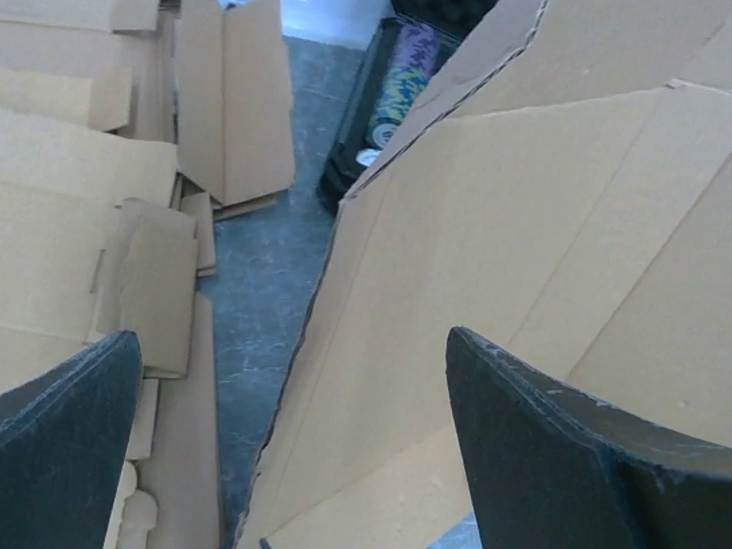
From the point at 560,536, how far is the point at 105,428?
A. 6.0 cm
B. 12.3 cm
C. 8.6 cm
C.

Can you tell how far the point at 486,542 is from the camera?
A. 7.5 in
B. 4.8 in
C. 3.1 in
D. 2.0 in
B.

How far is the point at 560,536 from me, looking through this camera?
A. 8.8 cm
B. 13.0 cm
A.

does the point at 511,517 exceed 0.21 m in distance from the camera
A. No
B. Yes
A.

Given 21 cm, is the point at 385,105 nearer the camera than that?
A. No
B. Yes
A.

